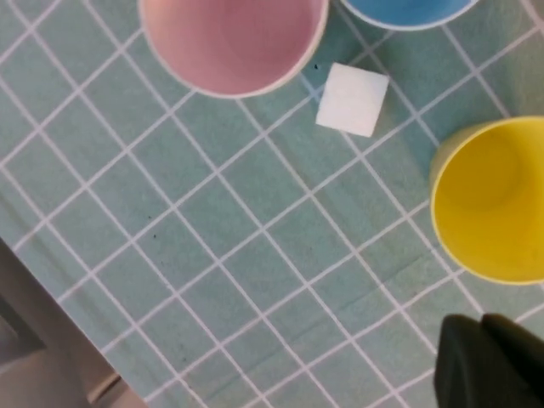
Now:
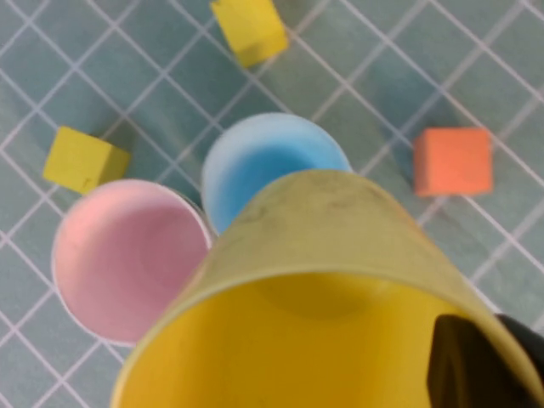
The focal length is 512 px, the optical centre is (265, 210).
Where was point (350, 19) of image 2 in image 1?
out of view
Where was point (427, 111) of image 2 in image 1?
out of view
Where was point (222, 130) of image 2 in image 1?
out of view
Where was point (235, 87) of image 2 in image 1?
out of view
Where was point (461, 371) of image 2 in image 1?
on the gripper
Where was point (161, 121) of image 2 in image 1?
out of view
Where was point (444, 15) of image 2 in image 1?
out of view
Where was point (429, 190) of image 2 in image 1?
out of view
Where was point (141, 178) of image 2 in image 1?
out of view
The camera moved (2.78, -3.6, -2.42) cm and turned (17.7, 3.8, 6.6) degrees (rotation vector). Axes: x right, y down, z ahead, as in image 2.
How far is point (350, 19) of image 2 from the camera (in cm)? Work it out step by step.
Match in image 1: out of view, so can't triangulate
Depth ~ 34.1 cm
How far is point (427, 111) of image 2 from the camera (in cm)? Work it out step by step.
Match in image 1: out of view, so can't triangulate
Depth ~ 33.2 cm
